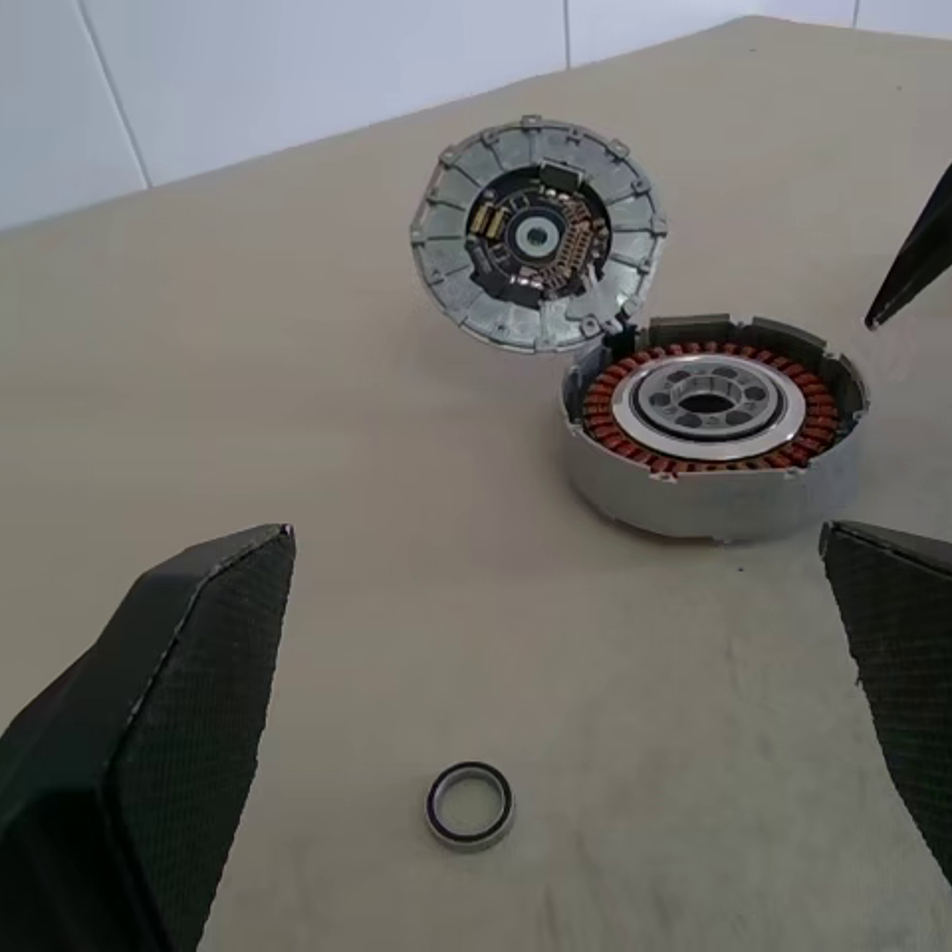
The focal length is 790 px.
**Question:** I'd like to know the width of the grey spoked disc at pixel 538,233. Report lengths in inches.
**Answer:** 3.3 in.

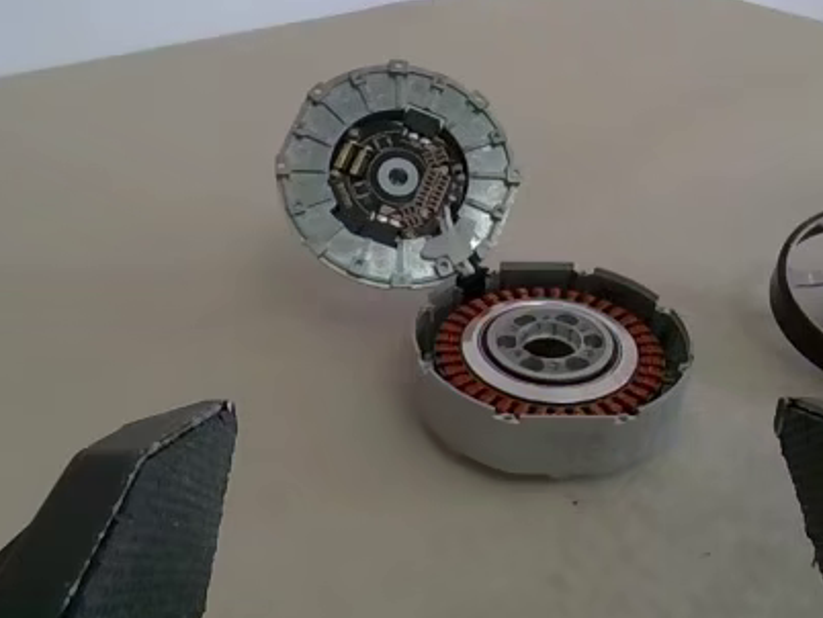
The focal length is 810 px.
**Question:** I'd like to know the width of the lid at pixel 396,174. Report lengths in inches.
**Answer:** 3.3 in.

